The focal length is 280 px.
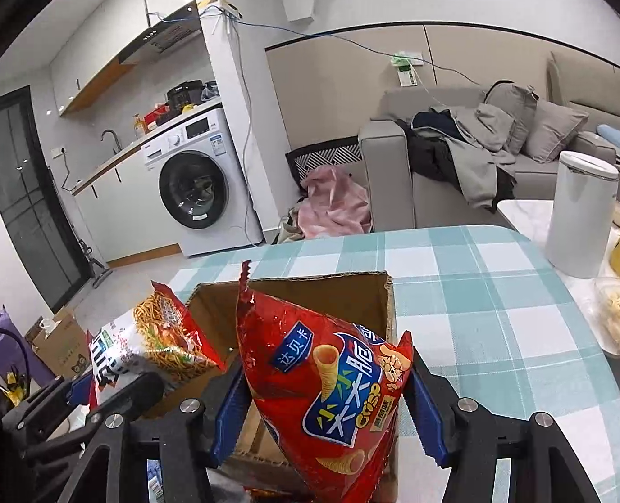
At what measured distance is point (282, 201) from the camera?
71.08 inches

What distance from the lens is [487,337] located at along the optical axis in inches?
10.25

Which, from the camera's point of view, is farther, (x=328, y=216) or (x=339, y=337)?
(x=328, y=216)

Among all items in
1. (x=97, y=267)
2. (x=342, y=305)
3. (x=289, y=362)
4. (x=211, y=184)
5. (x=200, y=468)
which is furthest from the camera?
(x=97, y=267)

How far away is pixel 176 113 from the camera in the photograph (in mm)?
1628

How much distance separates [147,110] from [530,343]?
9.209ft

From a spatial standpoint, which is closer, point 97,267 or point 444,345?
point 444,345

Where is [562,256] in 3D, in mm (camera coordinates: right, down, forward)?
(536, -11, 410)

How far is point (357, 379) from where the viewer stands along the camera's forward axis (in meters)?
0.081

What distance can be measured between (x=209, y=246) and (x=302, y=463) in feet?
6.528

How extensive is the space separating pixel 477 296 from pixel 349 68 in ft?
6.482

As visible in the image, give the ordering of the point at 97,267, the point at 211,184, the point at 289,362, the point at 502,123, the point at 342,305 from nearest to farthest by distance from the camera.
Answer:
the point at 289,362 < the point at 342,305 < the point at 502,123 < the point at 211,184 < the point at 97,267

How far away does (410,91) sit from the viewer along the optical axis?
1.613 meters

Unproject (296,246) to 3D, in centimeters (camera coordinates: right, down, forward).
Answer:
(-2.8, -1.0, 55.8)

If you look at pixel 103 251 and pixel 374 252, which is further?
pixel 103 251

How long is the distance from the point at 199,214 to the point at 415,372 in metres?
1.835

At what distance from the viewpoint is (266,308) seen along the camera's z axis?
0.081 metres

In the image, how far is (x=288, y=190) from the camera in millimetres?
1913

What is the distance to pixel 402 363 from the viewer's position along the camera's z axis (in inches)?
3.70

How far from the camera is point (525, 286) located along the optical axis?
12.00 inches

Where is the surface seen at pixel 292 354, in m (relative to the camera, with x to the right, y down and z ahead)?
(-0.005, 0.030, 0.077)

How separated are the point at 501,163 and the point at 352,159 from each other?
1.061 m

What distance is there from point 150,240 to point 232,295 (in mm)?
2145
